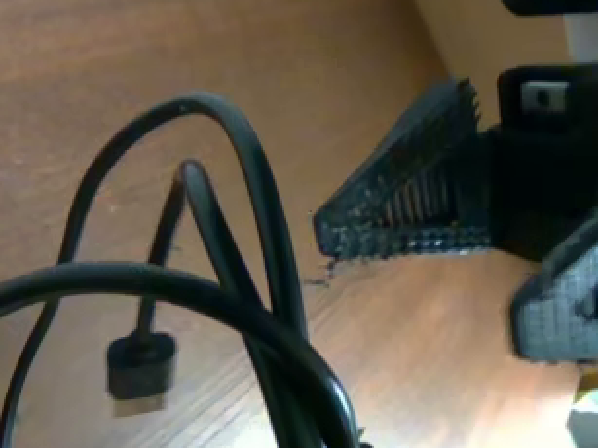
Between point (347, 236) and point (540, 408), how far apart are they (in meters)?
0.729

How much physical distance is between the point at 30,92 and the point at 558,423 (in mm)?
771

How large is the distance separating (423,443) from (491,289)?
0.930ft

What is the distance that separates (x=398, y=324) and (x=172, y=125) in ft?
0.996

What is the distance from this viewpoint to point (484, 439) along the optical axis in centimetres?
69.6

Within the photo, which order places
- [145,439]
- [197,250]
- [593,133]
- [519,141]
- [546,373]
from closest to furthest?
[593,133], [519,141], [145,439], [197,250], [546,373]

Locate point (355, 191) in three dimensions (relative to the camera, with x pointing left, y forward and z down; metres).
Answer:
(-0.019, 0.207, -0.010)

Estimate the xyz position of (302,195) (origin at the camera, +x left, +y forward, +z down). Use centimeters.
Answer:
(-0.5, 60.0, -2.6)

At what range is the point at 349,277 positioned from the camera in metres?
0.613

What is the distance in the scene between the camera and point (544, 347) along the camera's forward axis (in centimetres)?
13.2

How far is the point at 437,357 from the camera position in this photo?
67.9cm

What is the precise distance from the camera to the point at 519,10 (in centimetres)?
19.6

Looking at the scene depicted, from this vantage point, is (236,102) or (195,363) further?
(236,102)

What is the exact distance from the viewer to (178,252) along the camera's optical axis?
18.60 inches

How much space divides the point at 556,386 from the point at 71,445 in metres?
0.724

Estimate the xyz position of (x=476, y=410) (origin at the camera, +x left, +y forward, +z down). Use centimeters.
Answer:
(-20.4, 70.6, 21.4)

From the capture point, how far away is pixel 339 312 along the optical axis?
0.584 metres

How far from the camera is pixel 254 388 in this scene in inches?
18.99

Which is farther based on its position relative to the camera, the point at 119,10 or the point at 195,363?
the point at 119,10

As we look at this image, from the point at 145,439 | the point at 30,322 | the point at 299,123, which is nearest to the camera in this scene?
the point at 30,322

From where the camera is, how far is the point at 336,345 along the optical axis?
1.861 ft

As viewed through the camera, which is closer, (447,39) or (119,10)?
(119,10)

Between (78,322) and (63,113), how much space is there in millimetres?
143
